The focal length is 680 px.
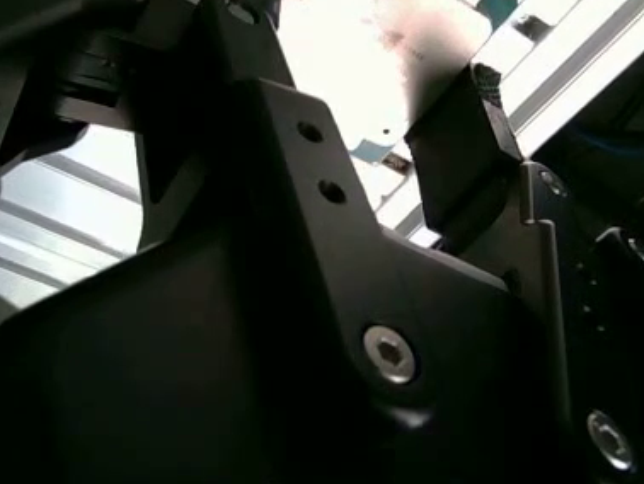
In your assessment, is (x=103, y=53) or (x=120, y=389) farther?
(x=103, y=53)

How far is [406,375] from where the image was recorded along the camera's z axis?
2.75 inches

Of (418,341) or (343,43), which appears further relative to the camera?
(343,43)

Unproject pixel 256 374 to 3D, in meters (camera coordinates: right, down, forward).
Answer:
(-0.007, 0.013, 0.071)

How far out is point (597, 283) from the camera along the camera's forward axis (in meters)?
0.11

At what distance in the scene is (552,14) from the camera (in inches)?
9.72

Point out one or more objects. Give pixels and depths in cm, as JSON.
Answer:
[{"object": "cpu", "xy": [391, 4], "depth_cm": 14.4}]

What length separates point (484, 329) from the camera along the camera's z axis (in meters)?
0.09

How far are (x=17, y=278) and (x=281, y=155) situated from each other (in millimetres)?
312

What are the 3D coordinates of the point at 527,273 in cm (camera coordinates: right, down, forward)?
(3.1, 0.5, 10.5)

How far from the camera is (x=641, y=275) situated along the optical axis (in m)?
0.12

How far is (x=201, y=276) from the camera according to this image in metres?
0.08

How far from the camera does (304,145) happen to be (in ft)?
0.29

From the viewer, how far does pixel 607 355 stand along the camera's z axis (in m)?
0.09

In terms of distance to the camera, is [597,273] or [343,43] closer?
[597,273]

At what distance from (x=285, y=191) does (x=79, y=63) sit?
48 mm

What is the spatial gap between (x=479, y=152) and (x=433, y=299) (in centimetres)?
5.5
